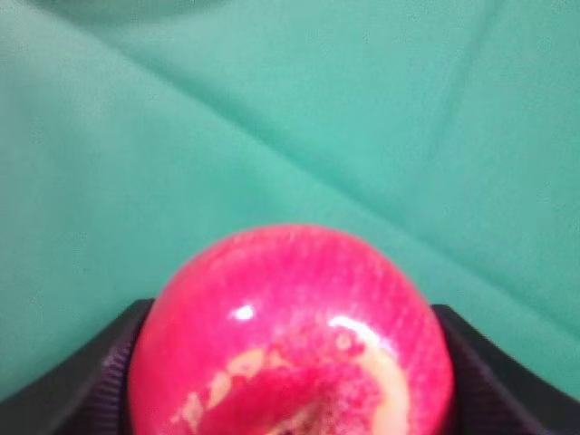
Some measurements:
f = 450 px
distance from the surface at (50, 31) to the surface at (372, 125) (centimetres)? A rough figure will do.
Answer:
approx. 17 cm
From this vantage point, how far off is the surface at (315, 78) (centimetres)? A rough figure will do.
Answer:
approx. 23 cm
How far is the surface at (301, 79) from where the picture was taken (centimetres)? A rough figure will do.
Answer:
approx. 23 cm
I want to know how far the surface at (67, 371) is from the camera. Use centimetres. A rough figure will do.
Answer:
approx. 8 cm
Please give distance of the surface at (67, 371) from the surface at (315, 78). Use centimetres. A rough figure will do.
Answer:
approx. 19 cm
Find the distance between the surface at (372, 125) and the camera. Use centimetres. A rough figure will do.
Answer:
approx. 23 cm
